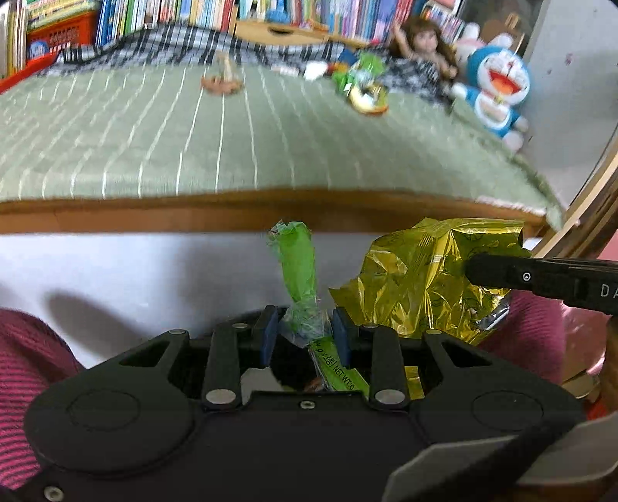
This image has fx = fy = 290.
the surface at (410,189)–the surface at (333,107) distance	18.9 cm.
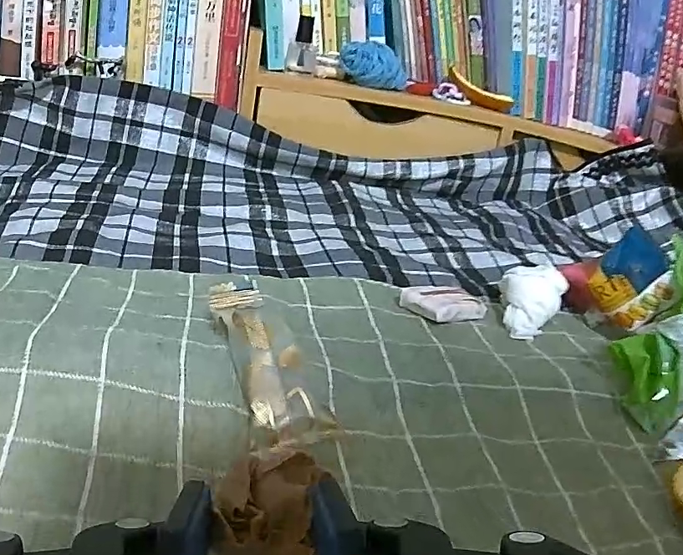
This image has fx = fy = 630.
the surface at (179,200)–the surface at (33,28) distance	24.6 cm.
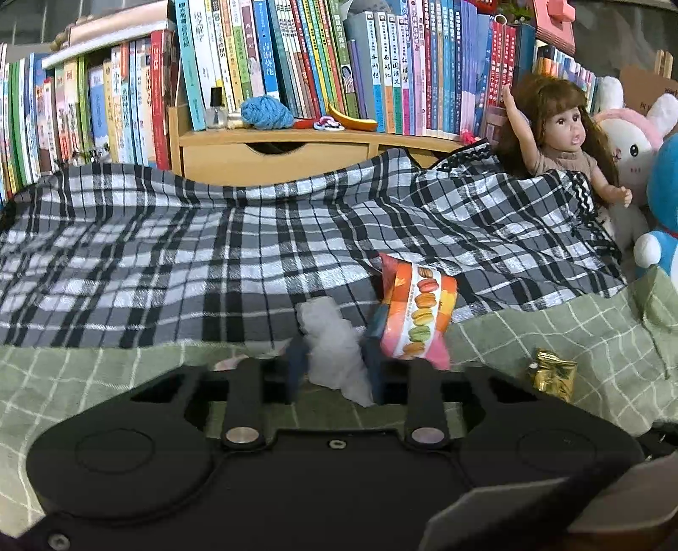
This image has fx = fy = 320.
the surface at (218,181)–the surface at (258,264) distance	15.9 cm.
